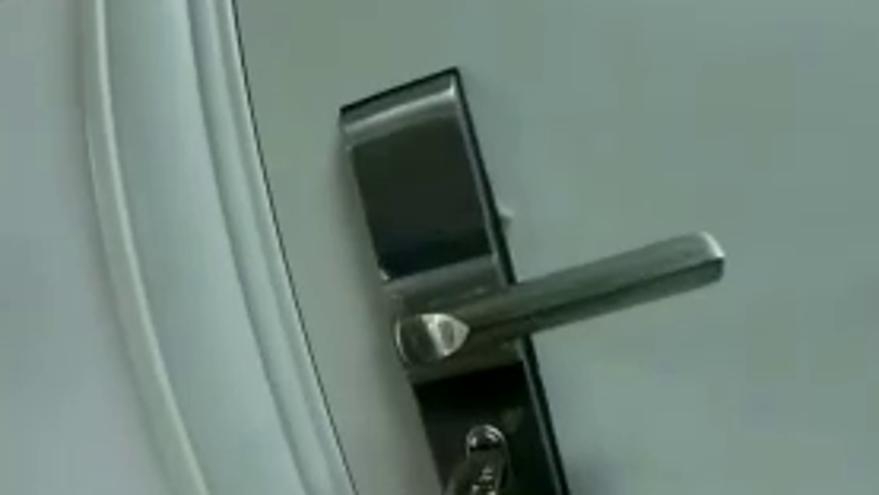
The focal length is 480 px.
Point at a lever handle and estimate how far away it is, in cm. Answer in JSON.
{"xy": [658, 271], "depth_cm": 16.7}
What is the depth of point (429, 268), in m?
0.24
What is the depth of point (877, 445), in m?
0.22
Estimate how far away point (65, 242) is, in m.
0.29
